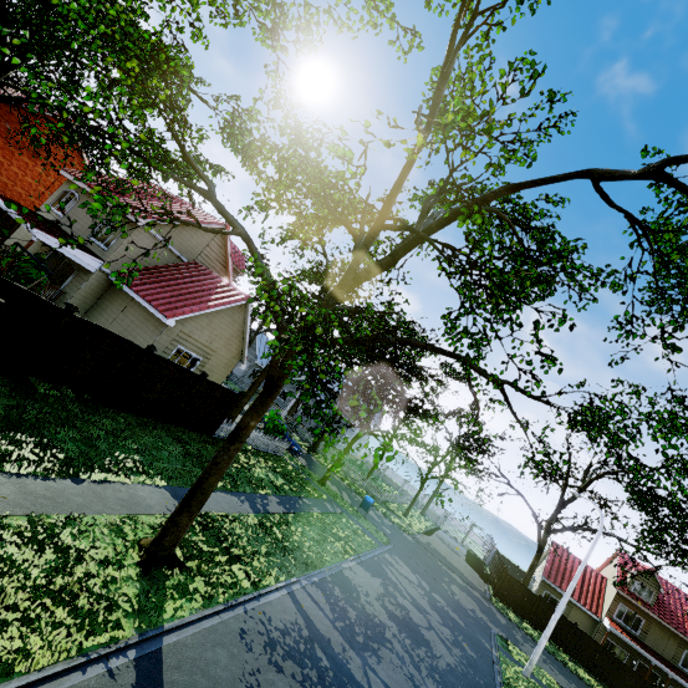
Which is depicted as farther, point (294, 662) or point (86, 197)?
point (86, 197)

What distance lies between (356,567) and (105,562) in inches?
464

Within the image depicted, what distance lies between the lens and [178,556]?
9309 millimetres

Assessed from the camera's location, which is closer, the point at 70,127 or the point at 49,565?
the point at 49,565

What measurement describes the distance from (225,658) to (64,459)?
569cm

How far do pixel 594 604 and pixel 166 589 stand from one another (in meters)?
41.8

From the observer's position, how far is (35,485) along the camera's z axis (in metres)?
8.25

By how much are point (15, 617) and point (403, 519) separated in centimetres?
3644

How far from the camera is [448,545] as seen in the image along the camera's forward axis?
43.7 m

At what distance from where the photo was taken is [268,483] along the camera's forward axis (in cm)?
1853

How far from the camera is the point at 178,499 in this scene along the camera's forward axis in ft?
38.4

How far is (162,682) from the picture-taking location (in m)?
6.32

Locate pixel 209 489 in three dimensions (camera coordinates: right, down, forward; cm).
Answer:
(-286, 310, 882)

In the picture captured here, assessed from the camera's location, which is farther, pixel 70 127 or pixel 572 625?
pixel 572 625

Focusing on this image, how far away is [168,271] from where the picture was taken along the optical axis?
22.5m

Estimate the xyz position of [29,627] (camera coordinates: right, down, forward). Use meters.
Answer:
(-4.16, 3.75, 5.63)

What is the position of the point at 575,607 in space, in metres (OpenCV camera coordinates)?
(20.82, 23.58, 35.65)

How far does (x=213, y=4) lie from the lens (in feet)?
65.3

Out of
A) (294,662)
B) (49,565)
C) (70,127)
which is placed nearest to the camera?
(49,565)

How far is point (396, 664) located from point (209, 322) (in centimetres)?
1632

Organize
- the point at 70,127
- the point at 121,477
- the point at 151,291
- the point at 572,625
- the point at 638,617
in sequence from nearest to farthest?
the point at 121,477 < the point at 70,127 < the point at 151,291 < the point at 572,625 < the point at 638,617

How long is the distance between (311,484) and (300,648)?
50.7 feet

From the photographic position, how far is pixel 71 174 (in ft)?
77.8
